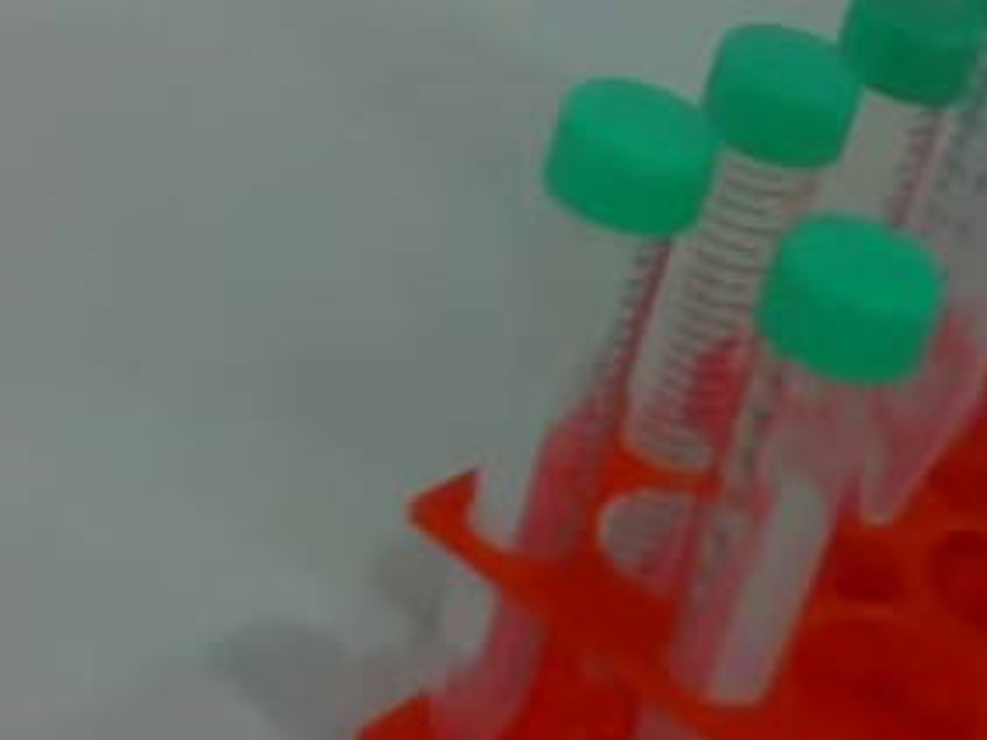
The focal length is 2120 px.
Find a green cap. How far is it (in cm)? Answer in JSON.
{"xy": [852, 298], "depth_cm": 24.6}
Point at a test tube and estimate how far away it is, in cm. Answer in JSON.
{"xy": [636, 148], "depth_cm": 25.7}
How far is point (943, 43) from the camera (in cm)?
30.5
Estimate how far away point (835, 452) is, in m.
0.262
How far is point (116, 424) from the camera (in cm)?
37.4
